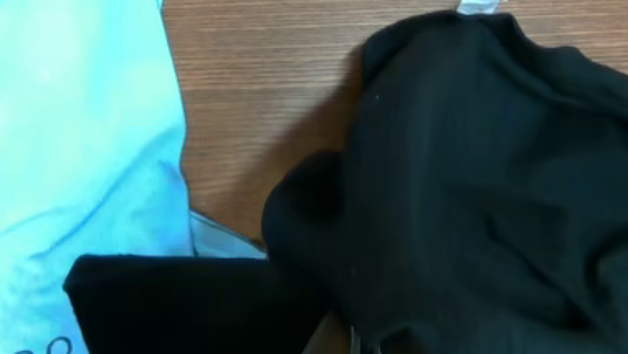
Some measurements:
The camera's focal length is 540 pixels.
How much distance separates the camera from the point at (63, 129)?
Roughly 0.346 m

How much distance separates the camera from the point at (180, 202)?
Roughly 0.360 m

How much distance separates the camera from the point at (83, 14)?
Roughly 0.341 m

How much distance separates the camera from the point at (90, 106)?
Roughly 0.349 m

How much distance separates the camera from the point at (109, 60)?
Roughly 0.351 m

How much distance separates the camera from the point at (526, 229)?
Roughly 0.344 m

